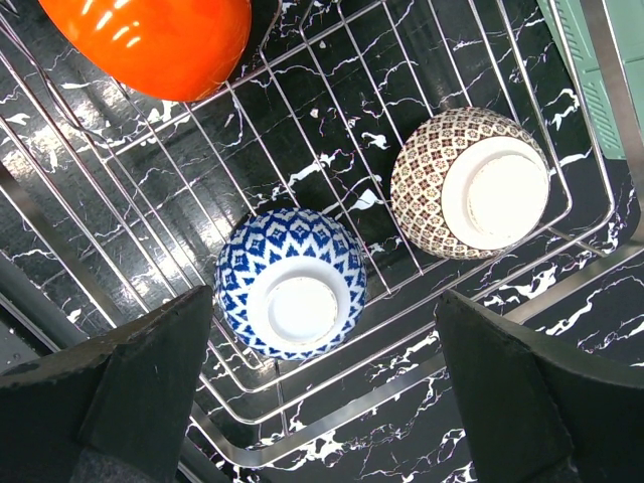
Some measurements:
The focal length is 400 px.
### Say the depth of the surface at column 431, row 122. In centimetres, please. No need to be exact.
Roughly 28 centimetres from the viewpoint.

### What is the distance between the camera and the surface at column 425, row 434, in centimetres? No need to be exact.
I'd say 39 centimetres.

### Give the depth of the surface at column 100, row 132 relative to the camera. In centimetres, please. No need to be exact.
Approximately 29 centimetres.

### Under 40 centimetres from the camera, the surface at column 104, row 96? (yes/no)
Yes.

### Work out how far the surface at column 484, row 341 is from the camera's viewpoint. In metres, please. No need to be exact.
Looks like 0.10 metres.

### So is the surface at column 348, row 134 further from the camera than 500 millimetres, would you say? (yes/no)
No.

